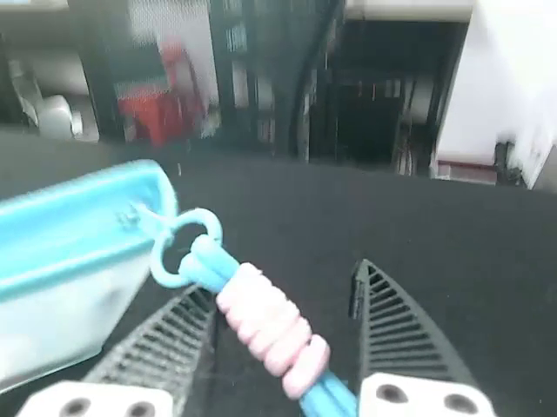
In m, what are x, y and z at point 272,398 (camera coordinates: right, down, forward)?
(0.000, 0.122, 0.249)

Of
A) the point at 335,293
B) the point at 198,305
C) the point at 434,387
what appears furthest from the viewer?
the point at 335,293

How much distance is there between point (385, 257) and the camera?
33.3cm

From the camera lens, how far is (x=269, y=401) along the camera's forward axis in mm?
248

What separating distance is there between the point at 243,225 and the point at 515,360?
235mm

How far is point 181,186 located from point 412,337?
1.190 ft

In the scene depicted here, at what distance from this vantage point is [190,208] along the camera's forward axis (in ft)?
1.301

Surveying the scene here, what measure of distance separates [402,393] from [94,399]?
59mm

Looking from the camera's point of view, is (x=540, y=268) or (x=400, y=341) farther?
(x=540, y=268)

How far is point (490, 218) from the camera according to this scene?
36.3 cm

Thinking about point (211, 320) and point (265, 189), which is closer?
point (211, 320)

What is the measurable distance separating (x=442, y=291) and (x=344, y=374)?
0.110 metres

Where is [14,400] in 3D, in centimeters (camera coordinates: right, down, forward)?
(-16.7, 12.7, 25.4)

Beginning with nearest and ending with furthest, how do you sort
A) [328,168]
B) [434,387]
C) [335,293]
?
[434,387] < [335,293] < [328,168]

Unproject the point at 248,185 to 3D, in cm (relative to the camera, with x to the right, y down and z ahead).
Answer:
(-2.6, -2.1, 42.0)

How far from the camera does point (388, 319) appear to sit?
0.099 meters

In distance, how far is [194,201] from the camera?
40.6 centimetres

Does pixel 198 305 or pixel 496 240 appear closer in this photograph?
pixel 198 305

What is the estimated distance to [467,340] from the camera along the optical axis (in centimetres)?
27.1

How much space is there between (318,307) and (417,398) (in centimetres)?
22.8

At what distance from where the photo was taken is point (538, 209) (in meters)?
0.367

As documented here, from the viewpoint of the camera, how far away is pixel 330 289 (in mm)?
311

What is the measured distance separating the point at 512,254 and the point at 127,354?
33.3 centimetres
